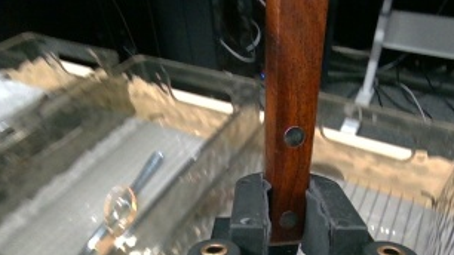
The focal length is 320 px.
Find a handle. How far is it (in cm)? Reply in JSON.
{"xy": [294, 17], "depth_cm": 7.3}
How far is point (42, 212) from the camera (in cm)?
30.1
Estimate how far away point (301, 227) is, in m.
0.10
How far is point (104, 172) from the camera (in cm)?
33.5
